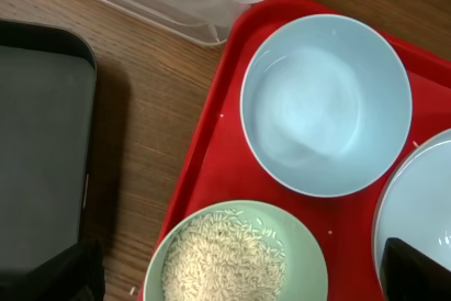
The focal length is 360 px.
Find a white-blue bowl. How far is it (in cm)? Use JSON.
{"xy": [326, 102], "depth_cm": 27.9}
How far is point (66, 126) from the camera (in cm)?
25.0
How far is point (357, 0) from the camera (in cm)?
28.9
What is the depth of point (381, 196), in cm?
29.0
